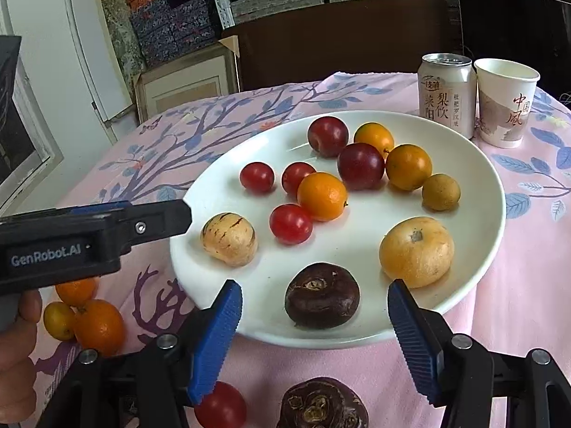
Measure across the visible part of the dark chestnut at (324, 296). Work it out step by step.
Physical size ≈ 4.0 cm
Endpoints: (285, 296), (359, 296)
Size in the image = 359 - 285 = 74 px
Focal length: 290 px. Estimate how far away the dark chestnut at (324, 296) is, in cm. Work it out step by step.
Distance = focal length × physical size / size in the image = 290 × 4.0 / 74 = 15.7 cm
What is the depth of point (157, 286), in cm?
20.8
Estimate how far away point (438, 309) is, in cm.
12.0
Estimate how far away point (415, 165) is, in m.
0.208
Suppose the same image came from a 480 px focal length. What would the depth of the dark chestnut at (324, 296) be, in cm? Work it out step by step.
Distance = focal length × physical size / size in the image = 480 × 4.0 / 74 = 25.9 cm
